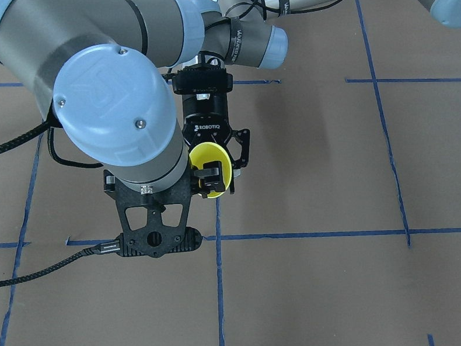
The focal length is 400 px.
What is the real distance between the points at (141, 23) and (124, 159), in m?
0.156
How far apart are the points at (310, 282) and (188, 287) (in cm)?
24.1
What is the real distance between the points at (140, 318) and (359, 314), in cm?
42.0
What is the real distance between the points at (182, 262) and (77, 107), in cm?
58.7
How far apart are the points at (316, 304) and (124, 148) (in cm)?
61.5
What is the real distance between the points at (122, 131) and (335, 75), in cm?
85.4
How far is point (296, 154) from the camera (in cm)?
92.4
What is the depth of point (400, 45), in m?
1.071
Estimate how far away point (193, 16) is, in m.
0.436
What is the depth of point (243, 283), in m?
0.800
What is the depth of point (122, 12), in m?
0.357
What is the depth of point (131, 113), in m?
0.263
